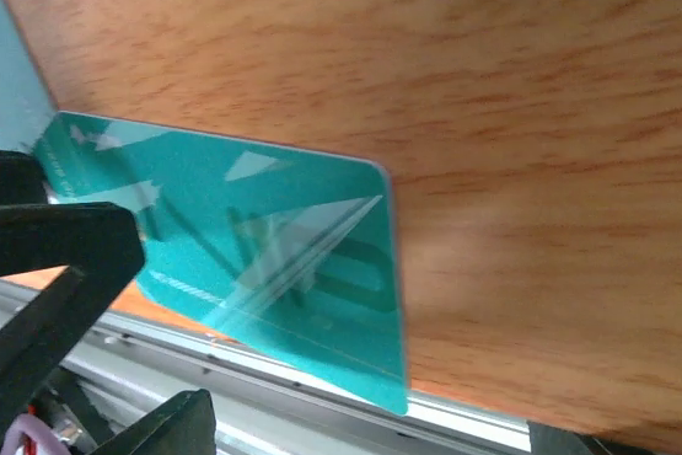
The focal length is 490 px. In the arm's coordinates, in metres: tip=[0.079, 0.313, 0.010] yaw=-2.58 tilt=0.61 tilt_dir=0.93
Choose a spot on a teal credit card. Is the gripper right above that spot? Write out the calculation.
Teal credit card: at (269, 237)
Where the gripper would land: (381, 404)
Offset right in the image ≈ -0.025 m
Offset up in the image ≈ 0.032 m
Image right, in the arm's axes = (cos(yaw), sin(yaw)) = (cos(-2.58), sin(-2.58)) = (-0.846, -0.533)
Image up, in the arm's axes = (-sin(yaw), cos(yaw)) = (0.533, -0.846)
Move = offset right × image right + offset up × image up = -0.025 × (-0.846, -0.533) + 0.032 × (0.533, -0.846) = (0.038, -0.014) m
New position = tip + move = (0.079, 0.313) + (0.038, -0.014) = (0.117, 0.299) m
Length of the move = √(0.038² + (-0.014)²) = 0.040 m
Lined up (within 0.02 m)? 0.040 ≥ 0.02, so no
